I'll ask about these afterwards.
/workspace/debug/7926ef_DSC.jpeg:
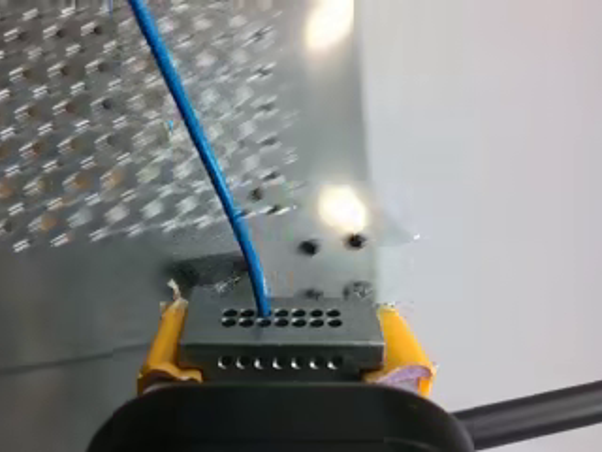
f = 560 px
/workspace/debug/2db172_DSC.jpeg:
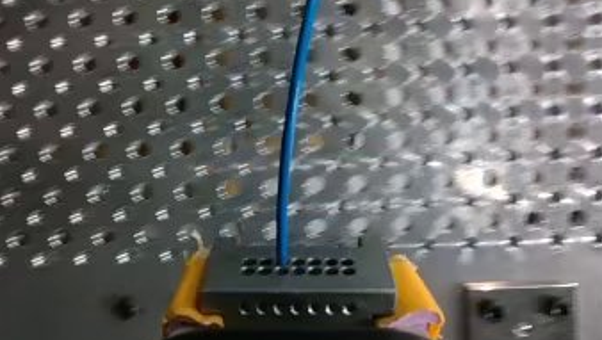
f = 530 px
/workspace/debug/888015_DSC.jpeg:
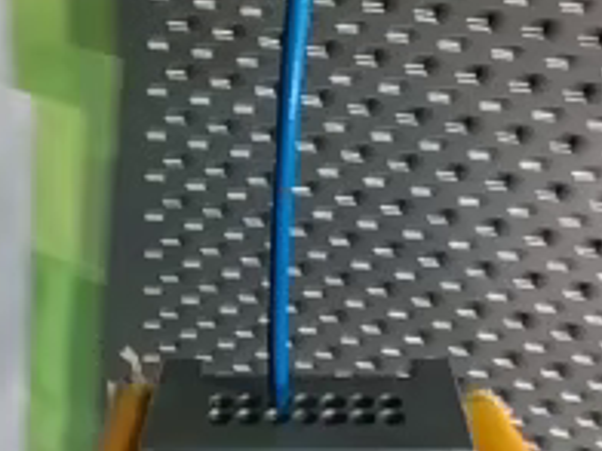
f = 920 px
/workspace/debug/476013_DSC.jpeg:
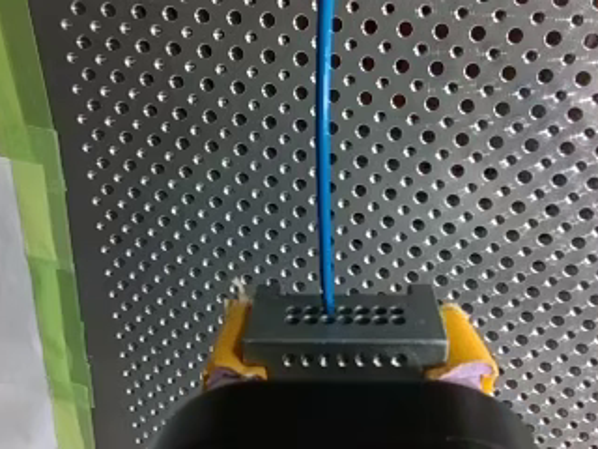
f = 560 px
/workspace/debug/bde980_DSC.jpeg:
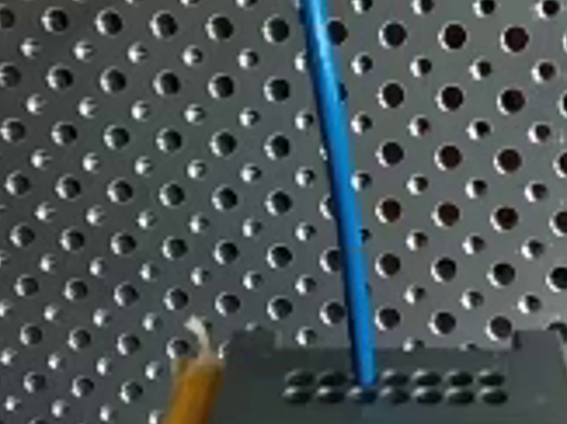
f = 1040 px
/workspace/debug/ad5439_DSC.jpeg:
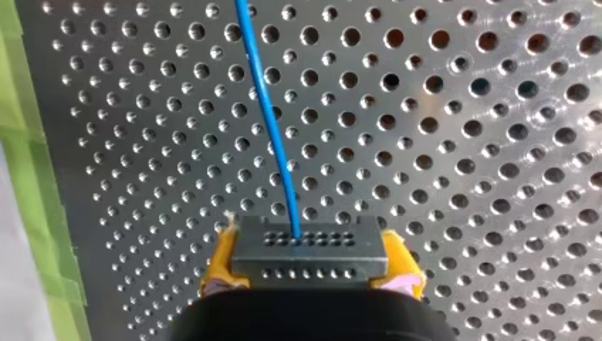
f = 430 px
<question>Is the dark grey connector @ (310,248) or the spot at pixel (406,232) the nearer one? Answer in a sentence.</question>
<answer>That would be the dark grey connector @ (310,248).</answer>
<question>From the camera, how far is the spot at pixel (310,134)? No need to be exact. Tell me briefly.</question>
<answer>Somewhere near 0.23 m.</answer>
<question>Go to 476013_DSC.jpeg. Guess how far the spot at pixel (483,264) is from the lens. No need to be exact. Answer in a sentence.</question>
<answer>The depth is 0.37 m.</answer>
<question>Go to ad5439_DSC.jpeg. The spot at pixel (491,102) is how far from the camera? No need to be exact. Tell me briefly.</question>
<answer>Around 0.20 m.</answer>
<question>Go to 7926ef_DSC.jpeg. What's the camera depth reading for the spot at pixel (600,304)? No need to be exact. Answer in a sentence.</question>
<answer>It's roughly 0.41 m from the lens.</answer>
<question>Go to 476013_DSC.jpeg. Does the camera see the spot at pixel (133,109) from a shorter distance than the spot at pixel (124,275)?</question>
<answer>yes</answer>
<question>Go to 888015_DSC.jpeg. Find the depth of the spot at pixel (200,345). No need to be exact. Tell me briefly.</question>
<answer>About 0.45 m from the camera.</answer>
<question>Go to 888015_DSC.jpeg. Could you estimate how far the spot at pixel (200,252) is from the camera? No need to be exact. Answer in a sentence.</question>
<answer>The spot at pixel (200,252) sits about 0.43 m away.</answer>
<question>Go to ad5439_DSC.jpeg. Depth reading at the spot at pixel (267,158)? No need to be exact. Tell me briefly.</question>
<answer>About 0.24 m.</answer>
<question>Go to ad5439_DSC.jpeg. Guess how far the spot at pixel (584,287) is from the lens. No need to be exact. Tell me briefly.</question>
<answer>Approximately 0.23 m.</answer>
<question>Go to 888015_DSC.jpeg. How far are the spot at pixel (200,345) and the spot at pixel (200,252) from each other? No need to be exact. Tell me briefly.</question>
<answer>Approximately 0.05 m.</answer>
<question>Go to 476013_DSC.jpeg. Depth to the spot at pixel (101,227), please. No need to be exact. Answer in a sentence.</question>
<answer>It's roughly 0.43 m from the lens.</answer>
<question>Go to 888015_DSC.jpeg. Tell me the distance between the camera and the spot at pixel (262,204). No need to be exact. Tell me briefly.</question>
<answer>Depth: 0.41 m.</answer>
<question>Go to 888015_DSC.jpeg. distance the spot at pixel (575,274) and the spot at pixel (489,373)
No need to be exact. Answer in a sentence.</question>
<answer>It's about 0.06 m.</answer>
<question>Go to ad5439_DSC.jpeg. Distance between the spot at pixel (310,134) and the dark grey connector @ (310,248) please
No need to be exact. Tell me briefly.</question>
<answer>Somewhere around 0.13 m.</answer>
